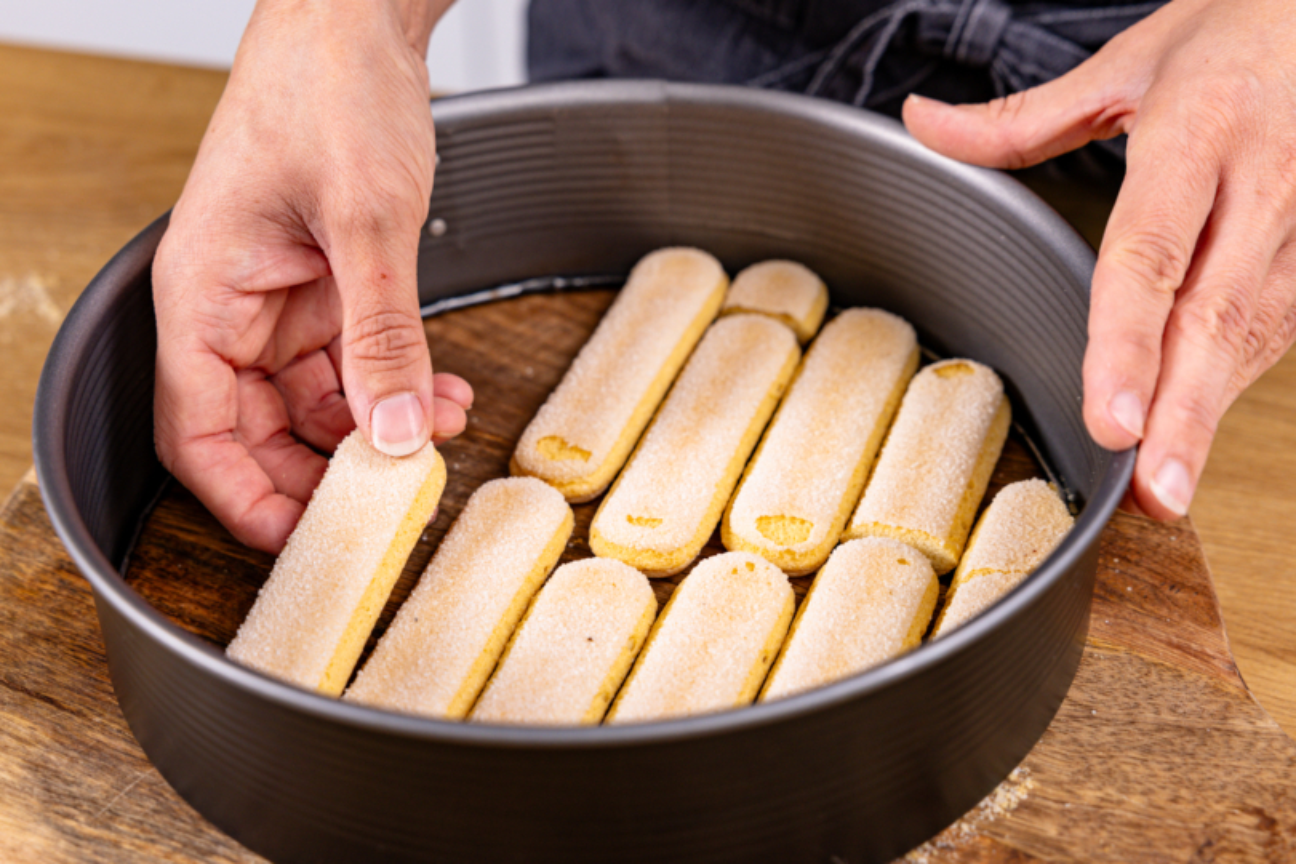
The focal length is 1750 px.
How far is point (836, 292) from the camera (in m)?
0.57
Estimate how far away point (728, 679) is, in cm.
43.0
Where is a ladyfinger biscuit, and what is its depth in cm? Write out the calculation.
Pixel: (823, 440)
Edges: (765, 556), (887, 312)
Span in pixels = √((887 − 765)² + (556 − 312)²) = 273 px
Real span ≈ 7.7 cm
Depth = focal length × real span / span in pixels = 1750 × 7.7 / 273 = 49.4 cm
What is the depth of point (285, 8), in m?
0.49
